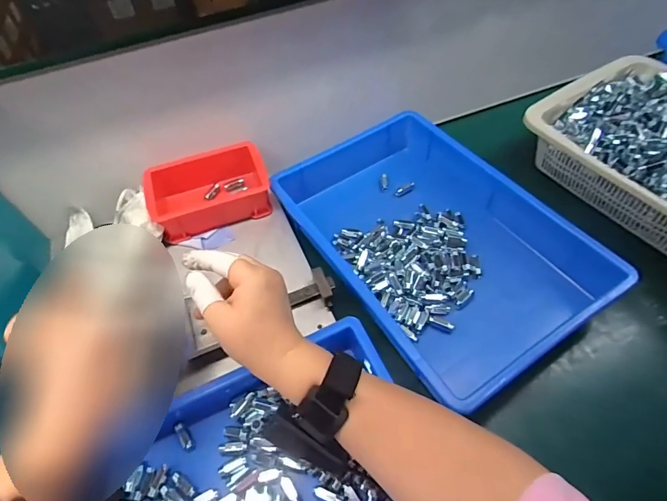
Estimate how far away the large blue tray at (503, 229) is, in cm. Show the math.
Edge pixels: (366, 131), (545, 354)
True size ≈ 34.9 cm
Apparent size = sqrt((545 - 366)^2 + (354 - 131)^2) = 286 px
Focal length ≈ 410 px
Depth = focal length * true size / apparent size = 410 * 34.9 / 286 = 50.0 cm
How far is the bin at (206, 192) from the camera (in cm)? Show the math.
Edge pixels: (147, 209), (268, 175)
True size ≈ 16.6 cm
Apparent size = sqrt((268 - 147)^2 + (209 - 175)^2) = 126 px
Depth = focal length * true size / apparent size = 410 * 16.6 / 126 = 54.0 cm
